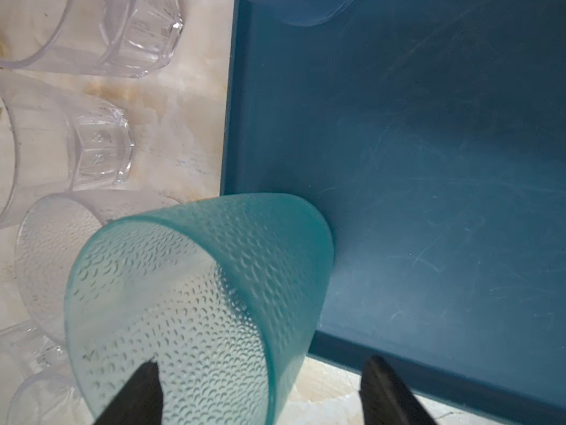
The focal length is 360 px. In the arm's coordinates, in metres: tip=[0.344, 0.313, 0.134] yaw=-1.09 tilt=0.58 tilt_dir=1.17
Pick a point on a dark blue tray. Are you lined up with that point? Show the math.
Dark blue tray: at (526, 126)
Going straight down, the gripper lands at: (272, 371)
Offset right in the picture ≈ 0.082 m
Offset up in the picture ≈ 0.071 m
Picture right, in the arm's axes = (cos(yaw), sin(yaw)) = (cos(-1.09), sin(-1.09)) = (0.462, -0.887)
Picture up, in the arm's axes = (-sin(yaw), cos(yaw)) = (0.887, 0.462)
Move = offset right * picture right + offset up * picture up = 0.082 * (0.462, -0.887) + 0.071 * (0.887, 0.462) = (0.101, -0.040) m
Goal = tip + move = (0.344, 0.313) + (0.101, -0.040) = (0.445, 0.273) m
Distance to move = sqrt(0.101^2 + (-0.040)^2) = 0.109 m
Lined up (within 0.02 m)? 0.109 >= 0.02, so no
